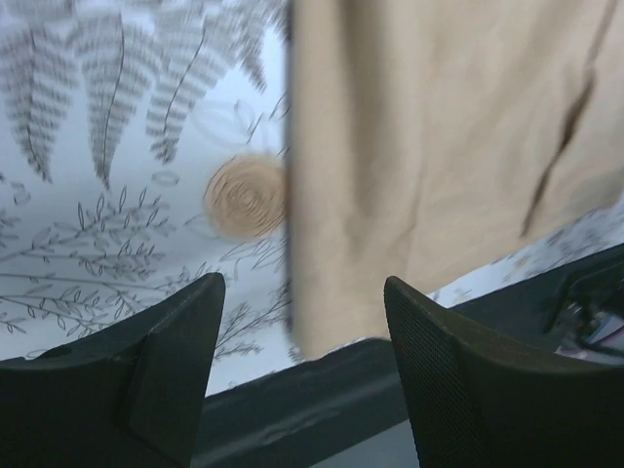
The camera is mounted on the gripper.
### Does the tan cloth located at [458, 126] lie closer than 300 millimeters to the tips of the claw?
Yes.

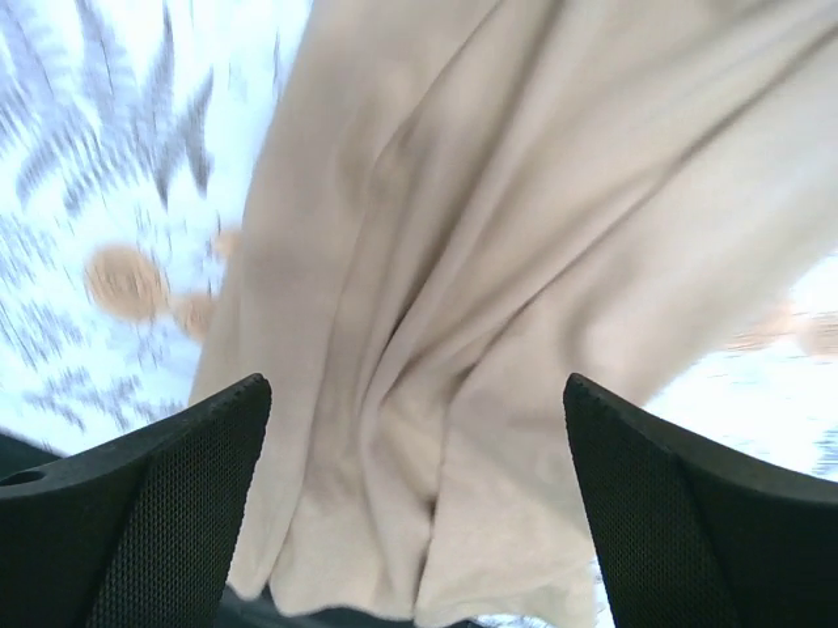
### Does the tan cloth located at [511, 195] lie closer than 66 millimeters to the tips of the claw?
No.

